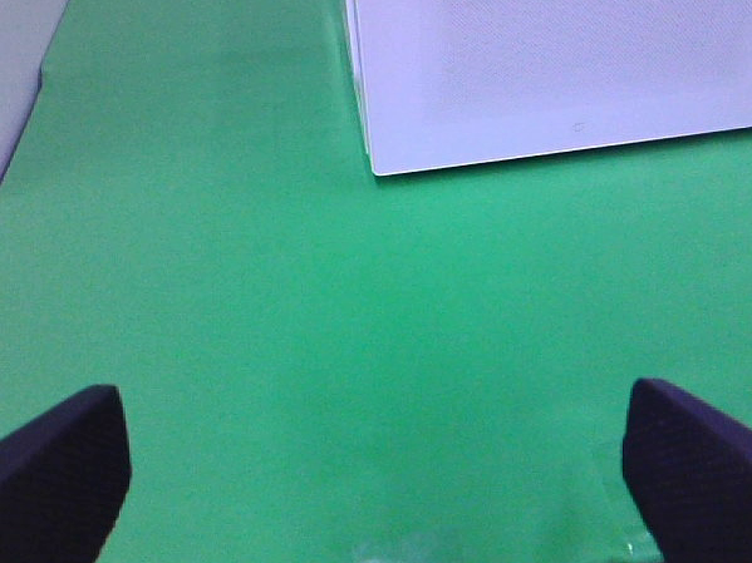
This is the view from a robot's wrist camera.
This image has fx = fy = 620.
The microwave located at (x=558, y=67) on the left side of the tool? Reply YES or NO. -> NO
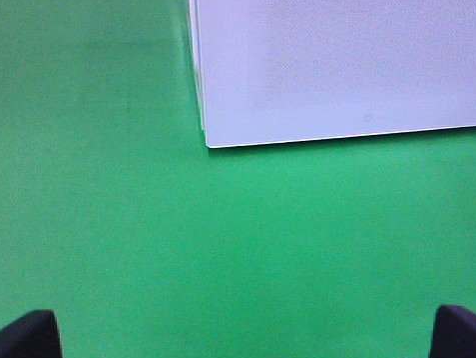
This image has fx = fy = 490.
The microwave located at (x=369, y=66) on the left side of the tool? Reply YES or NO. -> NO
